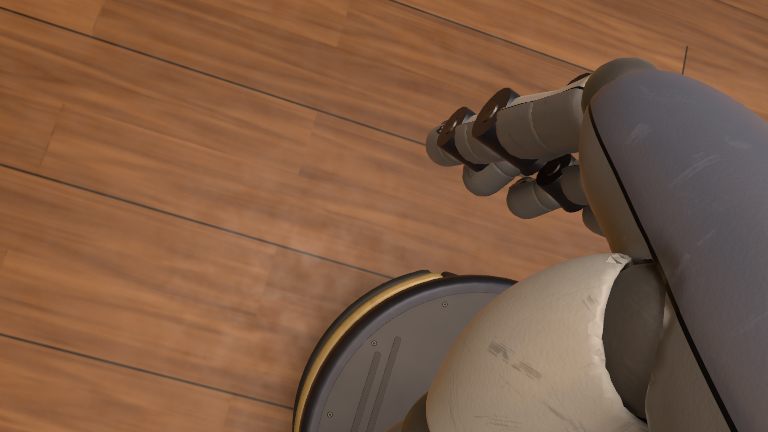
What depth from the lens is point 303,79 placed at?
1372 mm

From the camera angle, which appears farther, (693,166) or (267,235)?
(267,235)

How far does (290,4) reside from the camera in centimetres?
139.5

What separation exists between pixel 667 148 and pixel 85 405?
1.26 m

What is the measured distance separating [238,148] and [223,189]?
0.278 ft

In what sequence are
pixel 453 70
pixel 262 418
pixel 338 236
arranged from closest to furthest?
pixel 262 418 < pixel 338 236 < pixel 453 70

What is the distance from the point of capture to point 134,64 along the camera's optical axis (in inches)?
51.52

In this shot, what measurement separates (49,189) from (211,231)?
0.957 feet

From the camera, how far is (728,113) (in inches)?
4.38

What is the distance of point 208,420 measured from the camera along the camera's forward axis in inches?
48.22

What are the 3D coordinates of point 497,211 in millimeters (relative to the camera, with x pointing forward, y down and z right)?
(1408, -9, 231)

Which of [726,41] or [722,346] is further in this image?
[726,41]

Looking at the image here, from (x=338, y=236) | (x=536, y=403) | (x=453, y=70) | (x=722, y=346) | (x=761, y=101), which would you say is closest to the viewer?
(x=722, y=346)

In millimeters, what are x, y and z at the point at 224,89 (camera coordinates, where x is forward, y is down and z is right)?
(1336, -244, -307)

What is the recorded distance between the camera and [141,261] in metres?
1.25

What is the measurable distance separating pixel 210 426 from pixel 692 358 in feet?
4.08

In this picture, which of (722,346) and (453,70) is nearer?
(722,346)

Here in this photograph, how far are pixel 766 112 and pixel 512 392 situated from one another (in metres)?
1.74

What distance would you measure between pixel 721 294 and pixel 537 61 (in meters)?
1.47

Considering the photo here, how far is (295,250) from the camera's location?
131.0 centimetres

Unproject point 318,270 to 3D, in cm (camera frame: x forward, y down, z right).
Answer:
(131.2, 10.3, -12.4)

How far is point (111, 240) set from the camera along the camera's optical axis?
1.24 metres

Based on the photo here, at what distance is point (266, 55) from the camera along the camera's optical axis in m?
1.36
